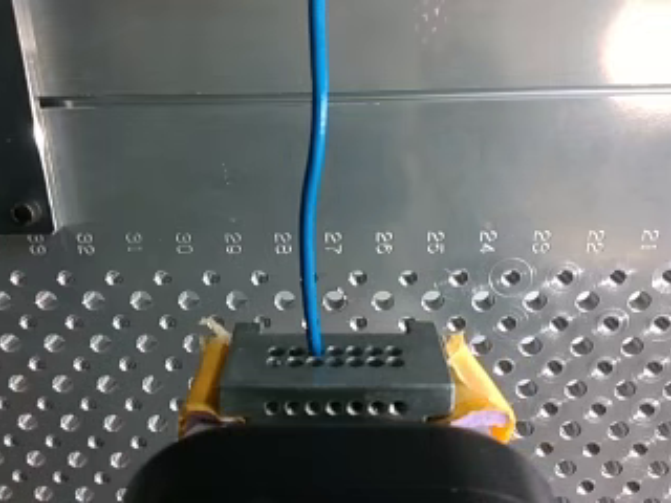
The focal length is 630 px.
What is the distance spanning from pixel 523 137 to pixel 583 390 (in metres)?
0.112

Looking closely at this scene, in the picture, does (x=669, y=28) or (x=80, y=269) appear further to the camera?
(x=80, y=269)

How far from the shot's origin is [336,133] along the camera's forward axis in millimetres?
234

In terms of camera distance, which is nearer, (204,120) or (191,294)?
(204,120)

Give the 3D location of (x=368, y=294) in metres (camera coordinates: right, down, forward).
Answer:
(0.013, 0.017, 0.255)

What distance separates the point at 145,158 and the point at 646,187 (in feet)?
0.613

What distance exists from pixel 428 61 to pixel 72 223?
0.150 meters

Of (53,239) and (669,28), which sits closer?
(669,28)

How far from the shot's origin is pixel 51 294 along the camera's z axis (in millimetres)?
261

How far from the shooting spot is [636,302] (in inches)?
9.91

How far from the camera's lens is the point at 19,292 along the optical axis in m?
0.261

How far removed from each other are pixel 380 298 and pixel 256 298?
51mm

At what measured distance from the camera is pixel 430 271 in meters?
0.251

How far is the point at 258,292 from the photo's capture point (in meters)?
0.256

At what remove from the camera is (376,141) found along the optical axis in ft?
0.769

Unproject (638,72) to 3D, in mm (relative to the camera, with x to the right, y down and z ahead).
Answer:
(104, -62, 223)

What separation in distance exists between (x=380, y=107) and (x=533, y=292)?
9.5 cm

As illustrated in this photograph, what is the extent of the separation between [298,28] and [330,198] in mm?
62

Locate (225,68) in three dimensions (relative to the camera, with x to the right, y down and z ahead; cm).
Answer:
(-3.9, -6.6, 22.8)

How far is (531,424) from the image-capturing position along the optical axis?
0.893ft

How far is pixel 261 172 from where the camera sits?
240 millimetres
